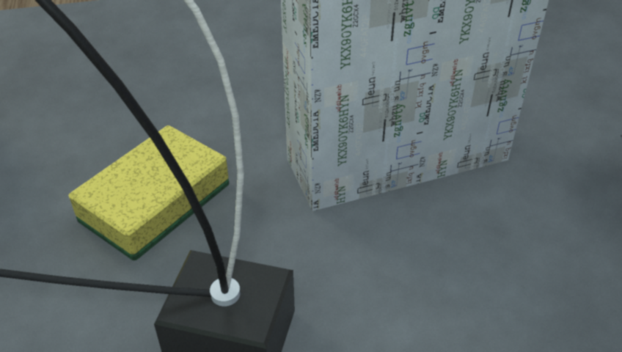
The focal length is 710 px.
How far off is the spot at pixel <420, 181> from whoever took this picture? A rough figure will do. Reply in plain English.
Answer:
55 centimeters or so.
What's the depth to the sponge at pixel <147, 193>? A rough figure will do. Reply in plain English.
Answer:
50 centimeters or so.
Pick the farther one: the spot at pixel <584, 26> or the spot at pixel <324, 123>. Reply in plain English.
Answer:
My answer is the spot at pixel <584, 26>.
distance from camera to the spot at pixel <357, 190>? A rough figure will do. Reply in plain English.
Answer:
Approximately 53 centimeters.
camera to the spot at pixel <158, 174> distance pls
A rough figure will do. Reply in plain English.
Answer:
52 centimeters from the camera.
